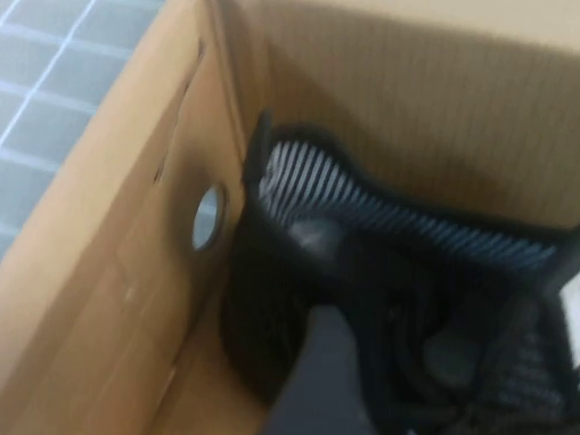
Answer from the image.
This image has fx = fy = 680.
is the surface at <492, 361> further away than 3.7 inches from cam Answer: Yes.
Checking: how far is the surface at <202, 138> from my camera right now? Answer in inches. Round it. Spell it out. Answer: Ten inches.
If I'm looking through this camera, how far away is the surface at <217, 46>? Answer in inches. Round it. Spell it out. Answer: Nine inches.
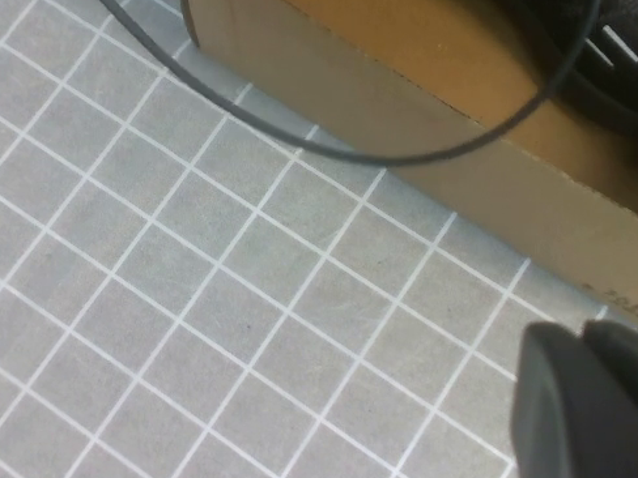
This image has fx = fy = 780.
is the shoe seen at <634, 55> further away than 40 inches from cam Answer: No.
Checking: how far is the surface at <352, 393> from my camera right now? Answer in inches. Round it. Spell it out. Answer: Seventeen inches.
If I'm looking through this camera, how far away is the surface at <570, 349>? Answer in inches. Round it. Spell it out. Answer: Four inches.
